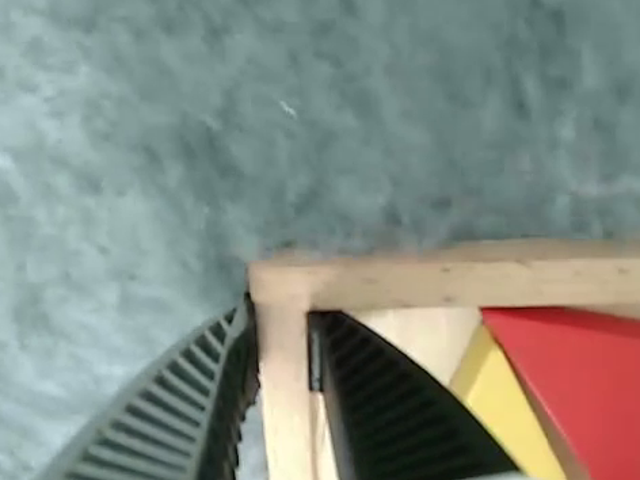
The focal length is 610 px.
Q: What is the distance between the camera and the spot at (128, 336)?
A: 12.2 cm.
Q: how far away is the spot at (469, 442) from the camera in this shot
A: 8.6 cm.
Q: Give me the depth of the spot at (181, 90).
A: 10.1 cm.
Q: In this picture, how far from the camera is the spot at (191, 136)?
A: 10.5 cm.
